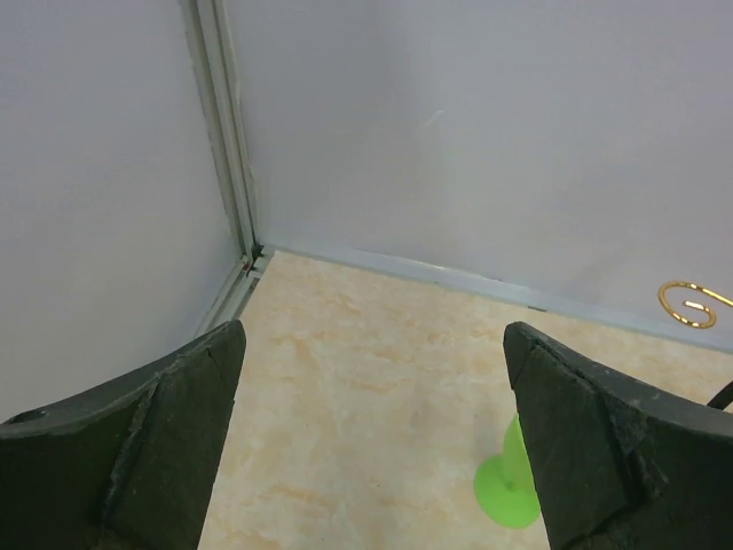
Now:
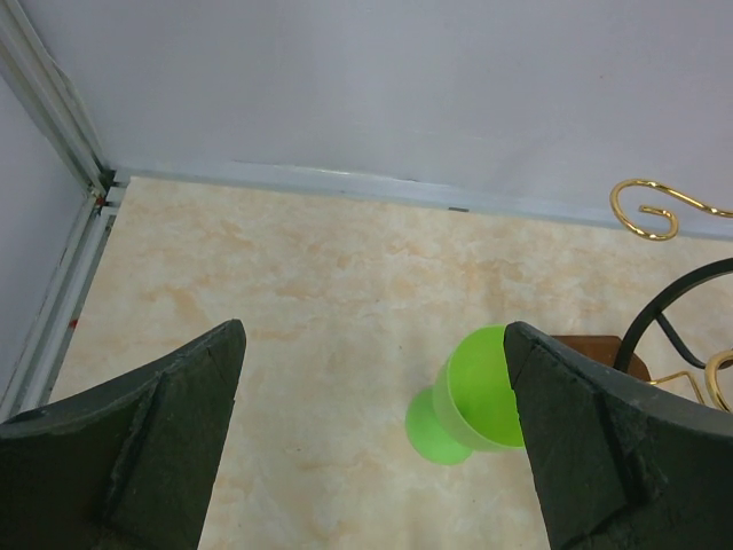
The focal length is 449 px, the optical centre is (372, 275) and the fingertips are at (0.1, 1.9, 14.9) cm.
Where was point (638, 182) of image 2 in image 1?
[681, 284]
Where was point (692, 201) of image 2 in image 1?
[724, 299]
